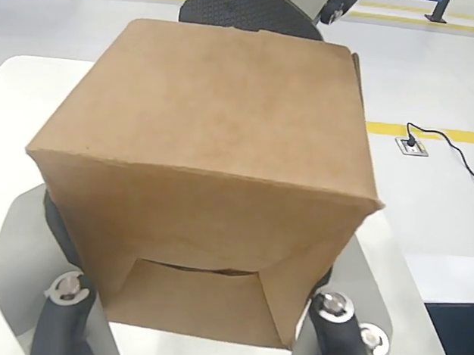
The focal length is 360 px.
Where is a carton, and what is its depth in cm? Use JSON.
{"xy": [209, 141], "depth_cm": 8.7}
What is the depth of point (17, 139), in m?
0.488
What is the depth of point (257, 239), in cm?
9.5
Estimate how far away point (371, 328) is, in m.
0.088
